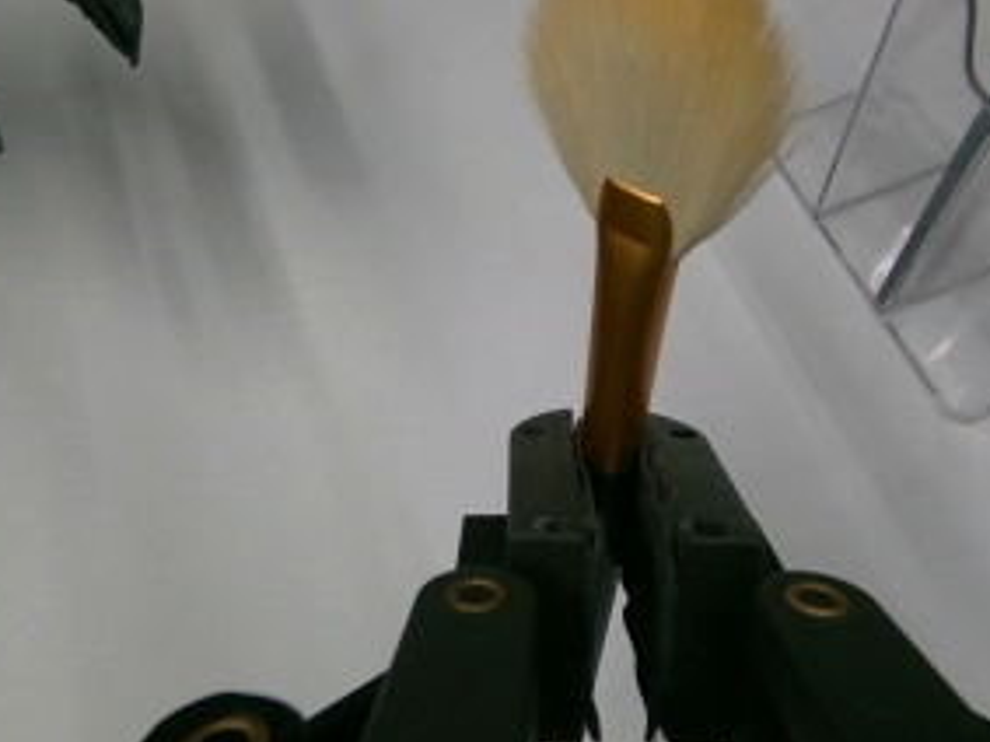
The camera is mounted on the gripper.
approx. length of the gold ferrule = 0.034 m
